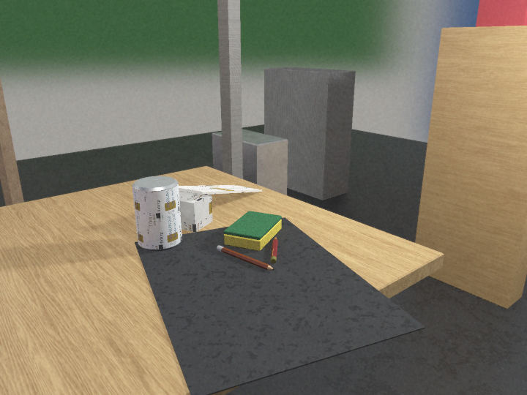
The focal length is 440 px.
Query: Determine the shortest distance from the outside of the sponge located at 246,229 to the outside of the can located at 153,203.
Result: 0.074 metres
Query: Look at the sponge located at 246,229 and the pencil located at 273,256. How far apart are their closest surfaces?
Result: 0.005 metres
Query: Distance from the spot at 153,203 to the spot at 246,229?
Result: 0.160 metres
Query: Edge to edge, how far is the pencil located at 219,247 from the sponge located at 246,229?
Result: 0.016 metres
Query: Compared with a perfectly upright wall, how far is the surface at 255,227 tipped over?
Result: 90°
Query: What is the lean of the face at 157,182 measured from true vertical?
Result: 90°
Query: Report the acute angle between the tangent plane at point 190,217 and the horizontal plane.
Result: 90°
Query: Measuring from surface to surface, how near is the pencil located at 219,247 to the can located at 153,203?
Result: 0.068 metres
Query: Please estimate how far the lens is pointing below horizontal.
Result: 19°
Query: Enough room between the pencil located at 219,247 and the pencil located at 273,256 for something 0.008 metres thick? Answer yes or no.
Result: yes
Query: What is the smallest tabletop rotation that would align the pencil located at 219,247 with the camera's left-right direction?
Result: 40°
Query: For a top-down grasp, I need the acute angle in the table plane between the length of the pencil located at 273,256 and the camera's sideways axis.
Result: 86°
